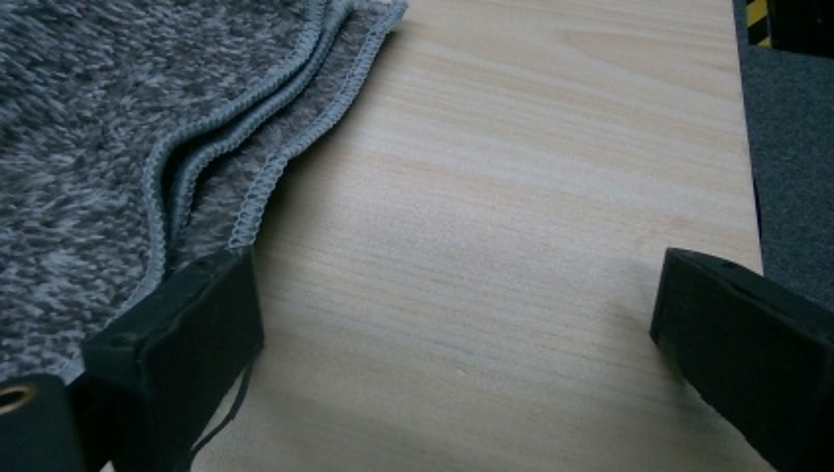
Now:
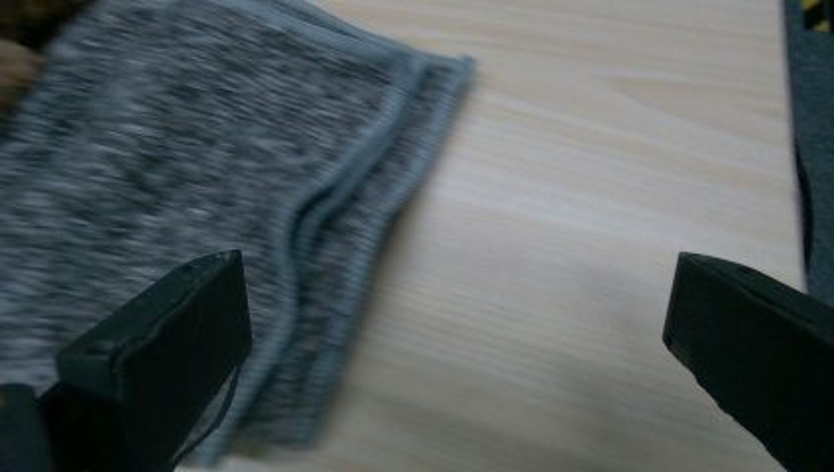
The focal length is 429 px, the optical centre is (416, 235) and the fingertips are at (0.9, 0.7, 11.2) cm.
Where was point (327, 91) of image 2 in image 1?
[231, 26]
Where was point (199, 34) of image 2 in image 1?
out of view
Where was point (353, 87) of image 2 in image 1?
[262, 22]
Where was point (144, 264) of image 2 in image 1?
out of view
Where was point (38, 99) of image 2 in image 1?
out of view
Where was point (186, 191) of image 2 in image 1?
[47, 132]
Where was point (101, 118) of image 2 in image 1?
out of view
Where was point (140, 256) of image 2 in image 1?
out of view
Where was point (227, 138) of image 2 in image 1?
[106, 74]
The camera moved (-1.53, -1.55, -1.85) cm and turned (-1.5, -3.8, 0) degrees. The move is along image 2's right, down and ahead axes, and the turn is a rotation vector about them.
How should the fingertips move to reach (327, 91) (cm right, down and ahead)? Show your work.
Match in image 1: (231, 26)
Lens distortion: small
Corrected for the turn = (231, 26) rotated by (1.5, 3.8, 0) degrees = (262, 18)
Parallax in y = 18 − 91 = -73 px
Pixels from centre = 18 − 235 = -217 px
Depth = (focal length × move down − pixels from centre × move ahead) / parallax = (429 × (-1.55) − (-217) × (-1.85)) / (-73) = (-664.95 − 401.45) / (-73) = -1066.4 / (-73) = 14.6 cm
Right of the camera = (x − centre x) × depth / focal length = (327 − 416) × 14.6 / 429 = -3.0 cm
Down from the camera = (y − centre y) × depth / focal length = (91 − 235) × 14.6 / 429 = -4.9 cm
Offset = (right, down, depth) − fingertips = (-3.0, -4.9, 14.6) − (0.9, 0.7, 11.2) = (-3.9, -5.6, 3.4) cm
Is that point where the fingertips would close? no
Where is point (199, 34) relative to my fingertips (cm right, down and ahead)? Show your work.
Match in image 1: out of view, so can't triangulate
Estimated depth ≈ 14.7 cm
Right of the camera = (x − centre x) × depth / focal length = (199 − 416) × 14.7 / 429 = -7.4 cm
Down from the camera = (y − centre y) × depth / focal length = (34 − 235) × 14.7 / 429 = -6.9 cm
Offset = (right, down, depth) − fingertips = (-7.4, -6.9, 14.7) − (0.9, 0.7, 11.2) = (-8.3, -7.6, 3.5) cm
Is that point where the fingertips would close? no
